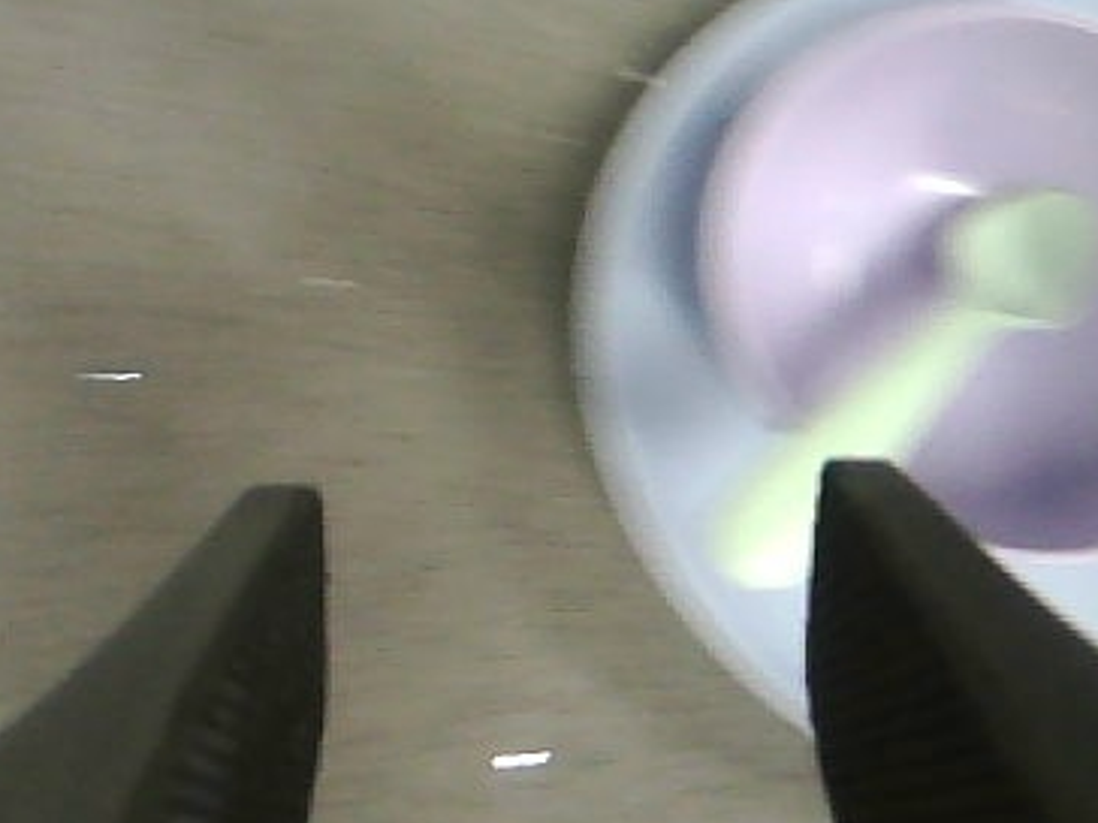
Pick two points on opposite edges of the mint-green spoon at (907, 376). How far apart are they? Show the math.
True size ≈ 13.6 cm
Opposite edges: (719, 565), (1084, 200)
Size in the image = √((1084 − 719)² + (565 − 200)²) = 516 px
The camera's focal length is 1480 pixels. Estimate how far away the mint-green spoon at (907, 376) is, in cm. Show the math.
Depth = focal length × true size / size in the image = 1480 × 13.6 / 516 = 39.0 cm
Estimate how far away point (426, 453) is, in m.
0.406
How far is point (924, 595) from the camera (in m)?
0.094
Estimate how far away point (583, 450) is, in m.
0.400
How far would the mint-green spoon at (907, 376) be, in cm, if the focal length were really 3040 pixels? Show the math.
Depth = focal length × true size / size in the image = 3040 × 13.6 / 516 = 80.1 cm
